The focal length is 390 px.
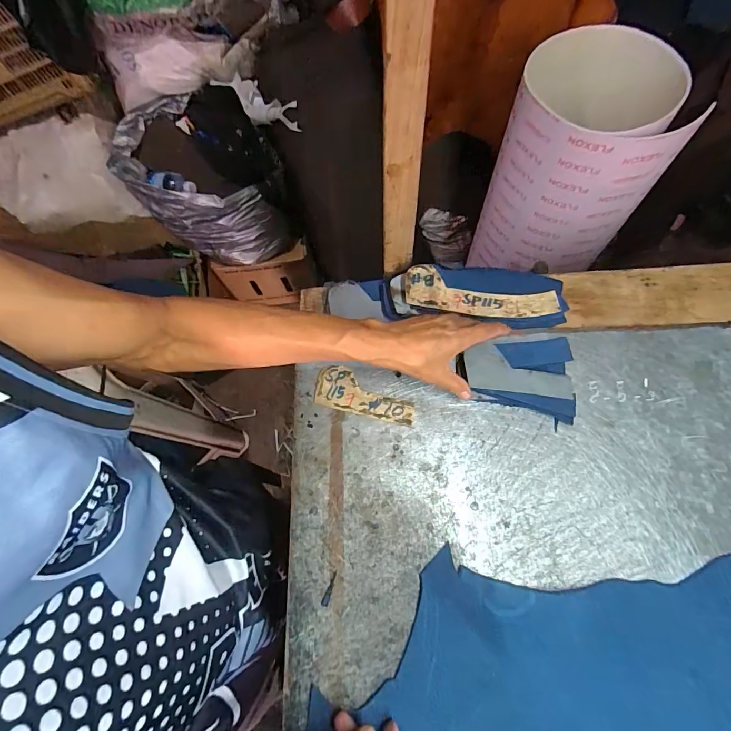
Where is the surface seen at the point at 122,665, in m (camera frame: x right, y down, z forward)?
(-0.157, 0.194, 0.250)

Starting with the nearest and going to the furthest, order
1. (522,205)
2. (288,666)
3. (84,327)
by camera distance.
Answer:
(84,327) → (288,666) → (522,205)

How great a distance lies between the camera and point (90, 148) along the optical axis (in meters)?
1.258

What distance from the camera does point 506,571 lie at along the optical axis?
423 mm

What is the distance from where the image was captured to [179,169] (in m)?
1.147

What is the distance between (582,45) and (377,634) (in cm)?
98.6

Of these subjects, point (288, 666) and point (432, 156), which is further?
point (432, 156)

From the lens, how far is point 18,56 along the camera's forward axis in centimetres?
107.9

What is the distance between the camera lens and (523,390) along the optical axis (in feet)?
1.578

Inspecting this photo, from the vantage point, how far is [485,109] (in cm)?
100.8

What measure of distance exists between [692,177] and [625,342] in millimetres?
1338

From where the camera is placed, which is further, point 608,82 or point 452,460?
point 608,82

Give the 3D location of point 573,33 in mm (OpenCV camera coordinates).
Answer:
(365, -582, 677)

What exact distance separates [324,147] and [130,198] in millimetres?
679

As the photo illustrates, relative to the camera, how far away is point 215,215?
3.753 feet

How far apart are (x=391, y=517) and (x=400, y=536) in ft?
0.074

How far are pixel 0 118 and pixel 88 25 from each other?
465mm

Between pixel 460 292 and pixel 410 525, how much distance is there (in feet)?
0.983

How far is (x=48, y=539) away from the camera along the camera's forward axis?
203mm

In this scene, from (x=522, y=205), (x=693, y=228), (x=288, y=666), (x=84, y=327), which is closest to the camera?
(x=84, y=327)

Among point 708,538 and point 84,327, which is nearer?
point 84,327

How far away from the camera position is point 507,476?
46.2cm

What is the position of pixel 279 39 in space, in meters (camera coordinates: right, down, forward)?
(-0.247, -0.935, 1.106)
